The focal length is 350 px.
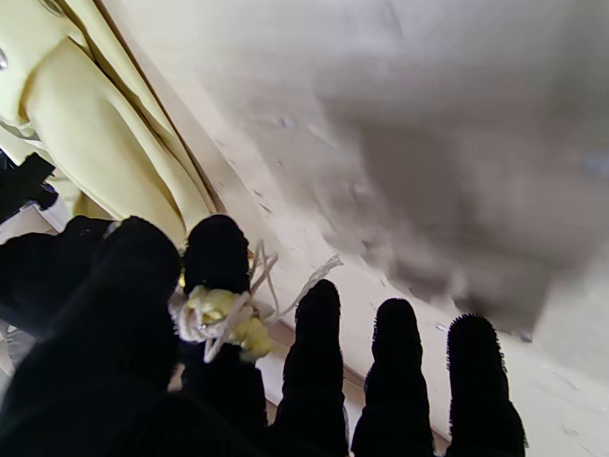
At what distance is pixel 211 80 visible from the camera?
139 millimetres

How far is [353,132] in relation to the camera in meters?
0.105

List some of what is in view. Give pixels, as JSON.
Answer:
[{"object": "knot", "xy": [217, 317]}]

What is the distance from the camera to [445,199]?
0.327 feet

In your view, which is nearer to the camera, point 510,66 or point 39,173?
point 510,66

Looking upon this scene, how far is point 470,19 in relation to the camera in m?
0.061

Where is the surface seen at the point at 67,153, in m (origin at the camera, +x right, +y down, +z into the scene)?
(-0.123, -0.039, 0.188)

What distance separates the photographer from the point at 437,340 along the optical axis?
188 millimetres

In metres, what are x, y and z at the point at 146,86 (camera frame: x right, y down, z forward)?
(-0.081, -0.073, 0.186)

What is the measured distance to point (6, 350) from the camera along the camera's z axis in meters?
0.635

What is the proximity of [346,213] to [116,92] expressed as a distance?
0.438 feet

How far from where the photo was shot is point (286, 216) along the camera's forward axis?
0.200 metres

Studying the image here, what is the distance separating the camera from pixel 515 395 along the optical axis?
6.84 inches

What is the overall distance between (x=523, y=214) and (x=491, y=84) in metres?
0.035

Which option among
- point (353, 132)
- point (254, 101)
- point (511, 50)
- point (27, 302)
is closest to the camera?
point (511, 50)

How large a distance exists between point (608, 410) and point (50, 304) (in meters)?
0.291

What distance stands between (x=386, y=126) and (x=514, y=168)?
0.034m

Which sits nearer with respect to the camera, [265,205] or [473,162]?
[473,162]
